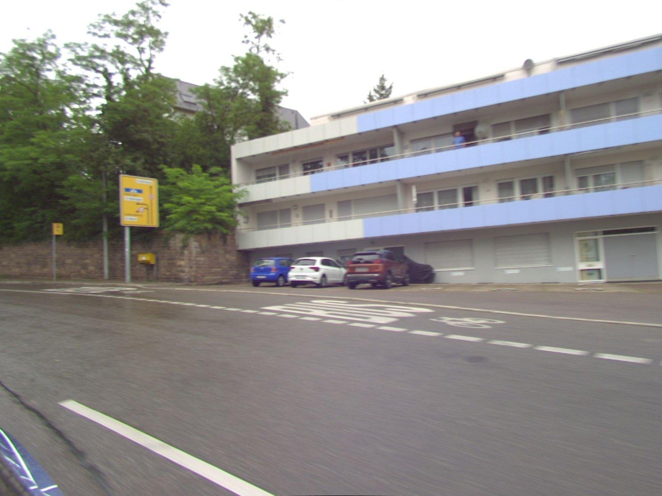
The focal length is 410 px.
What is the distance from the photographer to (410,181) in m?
21.8

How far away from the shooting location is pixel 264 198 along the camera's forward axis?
24.6 meters

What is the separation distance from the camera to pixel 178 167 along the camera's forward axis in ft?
84.8

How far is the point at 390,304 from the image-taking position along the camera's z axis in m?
10.6

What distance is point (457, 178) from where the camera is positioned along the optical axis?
2106 centimetres

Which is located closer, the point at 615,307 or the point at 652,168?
the point at 615,307

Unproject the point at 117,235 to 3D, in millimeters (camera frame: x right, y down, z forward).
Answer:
(-12797, -729, 25139)

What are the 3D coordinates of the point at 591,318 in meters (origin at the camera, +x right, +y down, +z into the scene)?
(4.86, 1.27, 7.57)

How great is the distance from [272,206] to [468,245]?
1221 centimetres

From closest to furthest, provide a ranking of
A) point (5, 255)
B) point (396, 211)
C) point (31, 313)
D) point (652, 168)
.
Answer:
point (31, 313)
point (652, 168)
point (396, 211)
point (5, 255)

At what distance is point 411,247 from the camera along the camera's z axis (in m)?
22.0

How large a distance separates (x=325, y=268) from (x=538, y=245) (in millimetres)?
10218

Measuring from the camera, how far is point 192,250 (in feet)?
72.6

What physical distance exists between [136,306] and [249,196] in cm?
1420

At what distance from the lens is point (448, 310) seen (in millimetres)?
9377

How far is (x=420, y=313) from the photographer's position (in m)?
9.05

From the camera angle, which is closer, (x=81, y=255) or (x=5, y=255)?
(x=81, y=255)

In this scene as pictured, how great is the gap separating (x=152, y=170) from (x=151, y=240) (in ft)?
13.3

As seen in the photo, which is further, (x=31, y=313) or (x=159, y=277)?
(x=159, y=277)

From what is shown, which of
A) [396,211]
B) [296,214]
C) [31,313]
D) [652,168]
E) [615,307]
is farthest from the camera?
[296,214]

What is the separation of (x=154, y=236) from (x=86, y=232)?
569 centimetres

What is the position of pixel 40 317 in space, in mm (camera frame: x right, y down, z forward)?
(-6936, 1615, 10075)

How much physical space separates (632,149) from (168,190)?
22834mm
